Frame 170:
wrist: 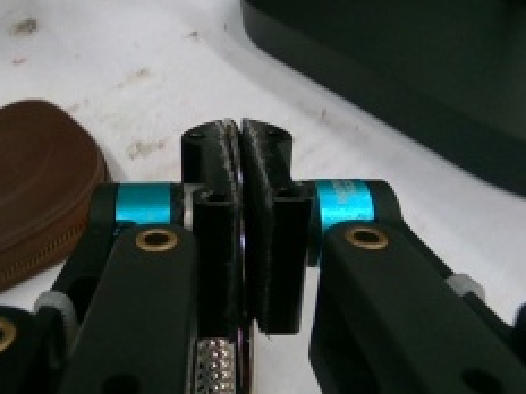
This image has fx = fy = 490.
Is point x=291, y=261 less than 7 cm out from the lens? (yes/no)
no

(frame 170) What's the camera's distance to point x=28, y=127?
25.1 cm

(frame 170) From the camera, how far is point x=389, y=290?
6.8 cm

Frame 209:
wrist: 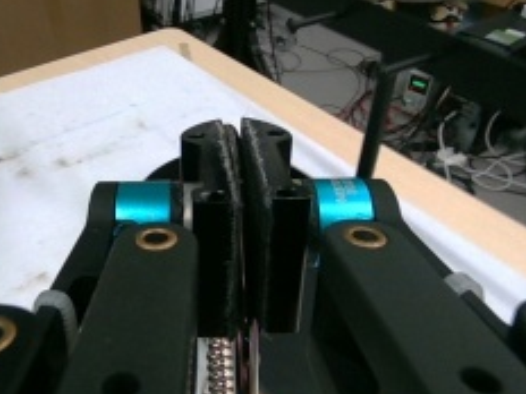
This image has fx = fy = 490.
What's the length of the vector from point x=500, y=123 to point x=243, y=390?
172.1 cm

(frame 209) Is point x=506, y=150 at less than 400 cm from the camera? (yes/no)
yes

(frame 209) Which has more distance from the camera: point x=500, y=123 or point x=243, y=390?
point x=500, y=123

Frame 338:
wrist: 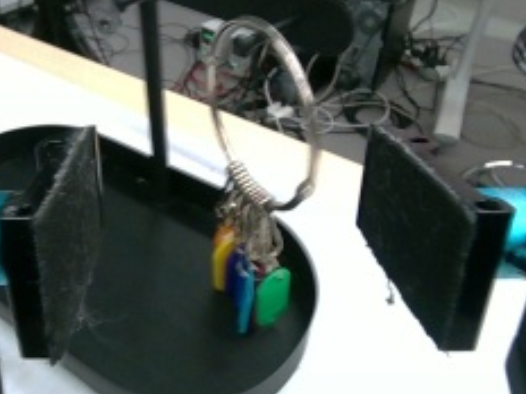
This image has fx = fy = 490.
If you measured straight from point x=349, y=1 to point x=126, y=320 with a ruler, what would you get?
151.3 cm

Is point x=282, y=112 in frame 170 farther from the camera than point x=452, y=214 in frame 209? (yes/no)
no

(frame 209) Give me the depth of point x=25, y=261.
37.3 cm

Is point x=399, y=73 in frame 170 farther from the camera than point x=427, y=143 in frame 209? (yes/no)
no

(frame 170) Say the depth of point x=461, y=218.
22.1 cm

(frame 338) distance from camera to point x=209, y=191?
35.0 cm

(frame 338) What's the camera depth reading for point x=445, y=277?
8.6 cm

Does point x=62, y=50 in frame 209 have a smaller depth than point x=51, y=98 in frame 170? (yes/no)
no

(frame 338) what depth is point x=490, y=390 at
28.8 cm

